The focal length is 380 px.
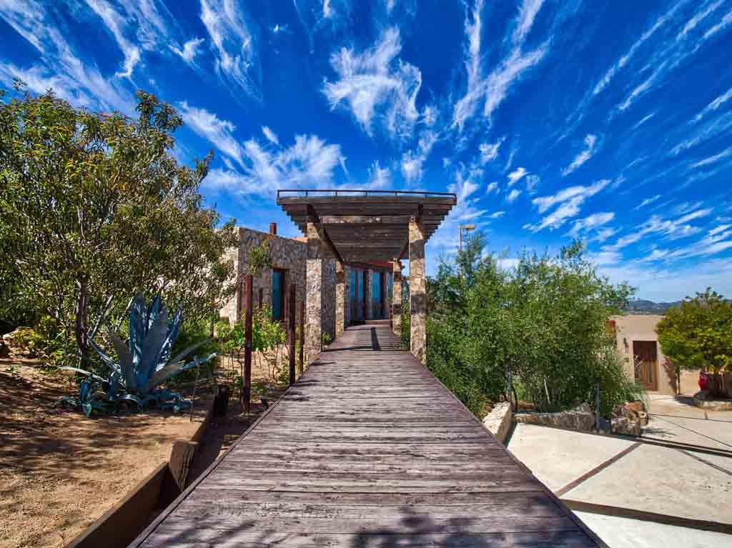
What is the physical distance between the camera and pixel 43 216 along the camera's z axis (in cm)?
496

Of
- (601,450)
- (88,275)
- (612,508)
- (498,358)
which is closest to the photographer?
(612,508)

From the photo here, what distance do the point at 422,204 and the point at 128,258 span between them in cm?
547

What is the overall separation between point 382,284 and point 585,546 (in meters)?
21.5

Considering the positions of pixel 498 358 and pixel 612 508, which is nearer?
pixel 612 508

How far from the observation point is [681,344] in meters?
17.7

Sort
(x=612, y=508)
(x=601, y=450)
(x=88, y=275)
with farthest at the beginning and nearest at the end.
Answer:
(x=601, y=450), (x=88, y=275), (x=612, y=508)

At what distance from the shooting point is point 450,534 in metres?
1.96

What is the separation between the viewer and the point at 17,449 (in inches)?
142

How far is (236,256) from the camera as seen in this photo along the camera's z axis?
1390cm

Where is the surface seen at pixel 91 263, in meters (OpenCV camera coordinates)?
(-3.72, -0.15, 5.20)

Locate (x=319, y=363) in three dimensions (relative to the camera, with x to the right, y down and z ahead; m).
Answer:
(-0.95, 1.81, 7.79)

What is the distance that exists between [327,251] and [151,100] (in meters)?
6.00

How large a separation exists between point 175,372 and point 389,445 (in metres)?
3.90

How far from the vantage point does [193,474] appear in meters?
4.25

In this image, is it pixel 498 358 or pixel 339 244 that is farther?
pixel 339 244

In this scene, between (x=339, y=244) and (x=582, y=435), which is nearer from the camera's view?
(x=582, y=435)

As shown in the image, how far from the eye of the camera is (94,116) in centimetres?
563

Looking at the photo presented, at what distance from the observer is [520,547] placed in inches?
72.6

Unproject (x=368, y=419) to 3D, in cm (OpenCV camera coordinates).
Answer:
(3, 154, 407)

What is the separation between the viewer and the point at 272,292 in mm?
16047

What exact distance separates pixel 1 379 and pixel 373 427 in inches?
220

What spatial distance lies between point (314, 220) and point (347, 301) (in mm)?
10870
